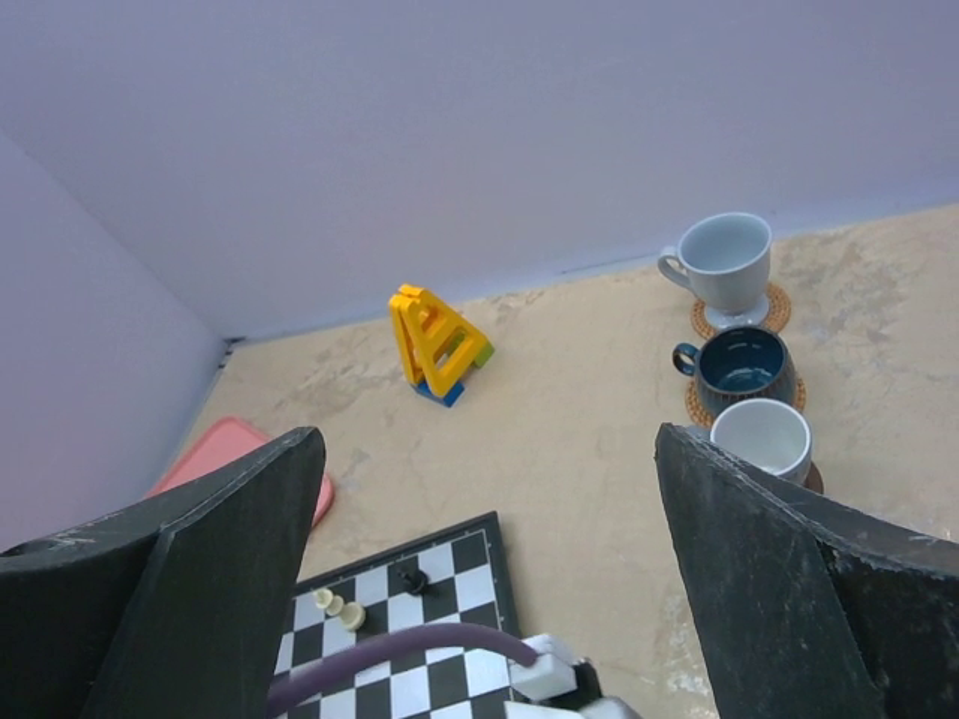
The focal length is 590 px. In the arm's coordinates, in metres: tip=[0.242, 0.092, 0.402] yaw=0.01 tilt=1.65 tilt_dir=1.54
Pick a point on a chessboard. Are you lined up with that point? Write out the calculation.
Chessboard: at (435, 682)
Going straight down, the gripper lands: below the image
Gap right in the image ≈ -0.211 m
Gap up in the image ≈ 0.067 m
Image right, in the arm's axes = (cos(yaw), sin(yaw)) = (cos(0.01), sin(0.01)) = (1.000, 0.010)
Image up, in the arm's axes = (-sin(yaw), cos(yaw)) = (-0.010, 1.000)
Move = gap right × image right + gap up × image up = -0.211 × (1.000, 0.010) + 0.067 × (-0.010, 1.000) = (-0.212, 0.065) m
New position = tip + move = (0.242, 0.092) + (-0.212, 0.065) = (0.030, 0.157) m
Length of the move = √((-0.212)² + 0.065²) = 0.222 m
Lined up (within 0.02 m)? 0.222 ≥ 0.02, so no
